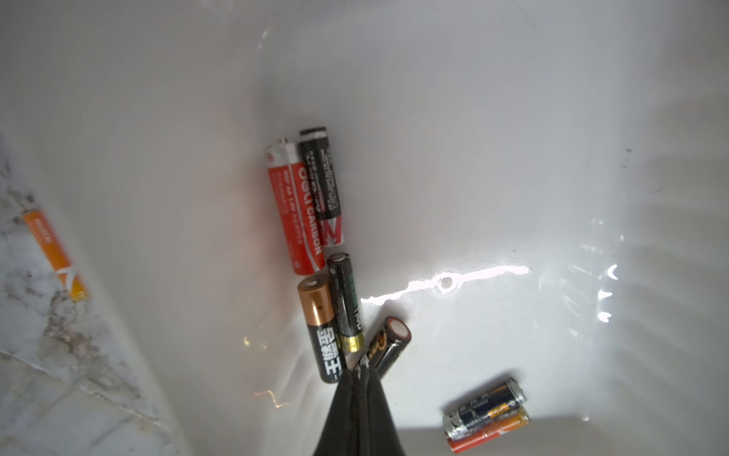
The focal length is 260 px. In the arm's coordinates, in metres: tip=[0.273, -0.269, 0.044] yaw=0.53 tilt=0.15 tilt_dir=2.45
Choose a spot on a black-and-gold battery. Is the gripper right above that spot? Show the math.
Black-and-gold battery: pixel (338, 262)
Spot straight below the gripper: (363, 338)
Gap right in the picture ≈ -0.010 m
Gap up in the picture ≈ 0.035 m
Picture right, in the arm's axes = (cos(yaw), sin(yaw)) = (cos(0.53), sin(0.53)) = (0.863, 0.506)
Picture up, in the arm's axes = (-sin(yaw), cos(yaw)) = (-0.506, 0.863)
Move = gap right × picture right + gap up × picture up = -0.010 × (0.863, 0.506) + 0.035 × (-0.506, 0.863) = (-0.026, 0.025) m
New position = tip + move = (0.273, -0.269) + (-0.026, 0.025) = (0.247, -0.244) m
Distance to move = √((-0.026)² + 0.025²) = 0.036 m
Lined up (within 0.02 m)? 0.036 ≥ 0.02, so no
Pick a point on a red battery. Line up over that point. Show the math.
Red battery: pixel (287, 170)
Spot straight below the gripper: (363, 338)
Gap right in the picture ≈ -0.028 m
Gap up in the picture ≈ 0.070 m
Picture right, in the arm's axes = (cos(yaw), sin(yaw)) = (cos(0.53), sin(0.53)) = (0.863, 0.506)
Picture up, in the arm's axes = (-sin(yaw), cos(yaw)) = (-0.506, 0.863)
Move = gap right × picture right + gap up × picture up = -0.028 × (0.863, 0.506) + 0.070 × (-0.506, 0.863) = (-0.060, 0.046) m
New position = tip + move = (0.273, -0.269) + (-0.060, 0.046) = (0.213, -0.223) m
Distance to move = √((-0.060)² + 0.046²) = 0.076 m
Lined up to begin with (within 0.02 m)? 0.076 ≥ 0.02, so no
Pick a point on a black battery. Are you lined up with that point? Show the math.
Black battery: pixel (391, 339)
Spot straight below the gripper: (363, 338)
Gap right in the picture ≈ 0.013 m
Gap up in the picture ≈ -0.001 m
Picture right, in the arm's axes = (cos(yaw), sin(yaw)) = (cos(0.53), sin(0.53)) = (0.863, 0.506)
Picture up, in the arm's axes = (-sin(yaw), cos(yaw)) = (-0.506, 0.863)
Move = gap right × picture right + gap up × picture up = 0.013 × (0.863, 0.506) + (-0.001) × (-0.506, 0.863) = (0.012, 0.006) m
New position = tip + move = (0.273, -0.269) + (0.012, 0.006) = (0.285, -0.263) m
Distance to move = √(0.012² + 0.006²) = 0.013 m
Lined up (within 0.02 m)? 0.013 < 0.02, so yes
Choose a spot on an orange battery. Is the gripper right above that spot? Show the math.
Orange battery: pixel (74, 282)
Spot straight below the gripper: (363, 338)
Gap right in the picture ≈ -0.151 m
Gap up in the picture ≈ 0.015 m
Picture right, in the arm's axes = (cos(yaw), sin(yaw)) = (cos(0.53), sin(0.53)) = (0.863, 0.506)
Picture up, in the arm's axes = (-sin(yaw), cos(yaw)) = (-0.506, 0.863)
Move = gap right × picture right + gap up × picture up = -0.151 × (0.863, 0.506) + 0.015 × (-0.506, 0.863) = (-0.138, -0.063) m
New position = tip + move = (0.273, -0.269) + (-0.138, -0.063) = (0.135, -0.332) m
Distance to move = √((-0.138)² + (-0.063)²) = 0.152 m
Lined up (within 0.02 m)? 0.152 ≥ 0.02, so no
